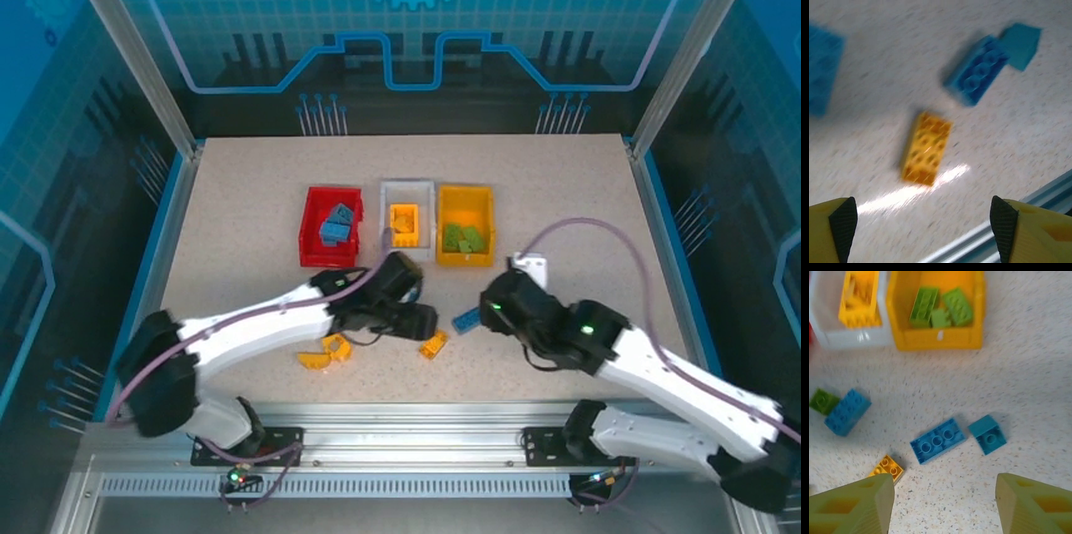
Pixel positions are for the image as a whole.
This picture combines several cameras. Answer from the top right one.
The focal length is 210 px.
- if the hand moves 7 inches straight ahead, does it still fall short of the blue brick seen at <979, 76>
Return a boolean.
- false
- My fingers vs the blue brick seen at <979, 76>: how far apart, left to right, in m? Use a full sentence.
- The lateral move that lines the hand up with the blue brick seen at <979, 76> is 0.050 metres to the right.
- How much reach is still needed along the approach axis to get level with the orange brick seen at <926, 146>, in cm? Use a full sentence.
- Projected onto the approach axis, the distance from the fingertips to the orange brick seen at <926, 146> comes to 9.3 centimetres.
